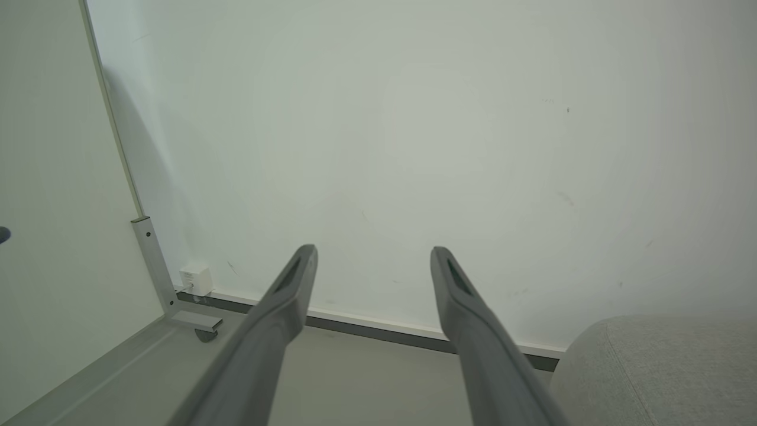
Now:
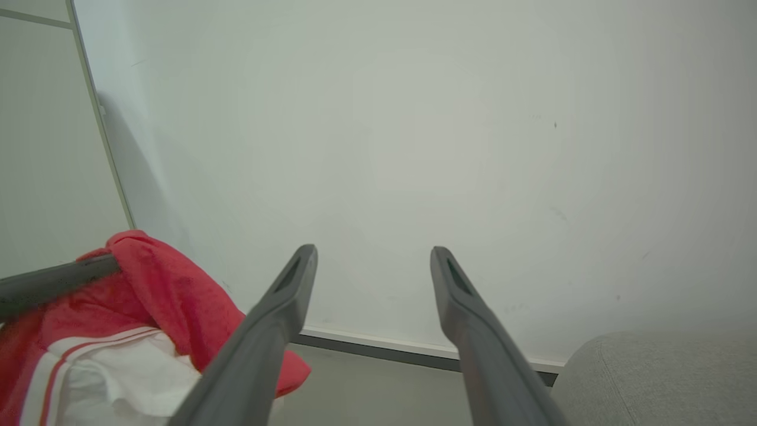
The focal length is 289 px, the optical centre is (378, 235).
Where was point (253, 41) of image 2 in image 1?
[264, 16]
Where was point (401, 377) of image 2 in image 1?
[403, 359]
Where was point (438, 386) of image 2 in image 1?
[439, 368]
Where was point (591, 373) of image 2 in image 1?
[596, 353]
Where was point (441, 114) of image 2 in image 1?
[454, 97]
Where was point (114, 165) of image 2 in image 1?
[120, 142]
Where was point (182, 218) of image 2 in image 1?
[187, 197]
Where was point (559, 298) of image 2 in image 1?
[563, 285]
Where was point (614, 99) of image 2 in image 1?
[629, 87]
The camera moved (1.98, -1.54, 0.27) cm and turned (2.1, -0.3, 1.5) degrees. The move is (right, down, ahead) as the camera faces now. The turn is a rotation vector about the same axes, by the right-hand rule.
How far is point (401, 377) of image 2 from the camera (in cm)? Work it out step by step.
Match in image 1: (403, 359)
Lens distortion: small
Corrected for the turn = (403, 359) rotated by (-2.1, 0.3, -1.5) degrees = (408, 371)
Shift in x = 408 - 401 = 7 px, too small to triangulate
Depth: about 75.8 cm
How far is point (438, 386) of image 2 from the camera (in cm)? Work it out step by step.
Match in image 1: (439, 368)
Lens distortion: small
Corrected for the turn = (439, 368) rotated by (-2.1, 0.3, -1.5) degrees = (445, 380)
Shift in x = 445 - 438 = 7 px, too small to triangulate
Depth: about 72.0 cm
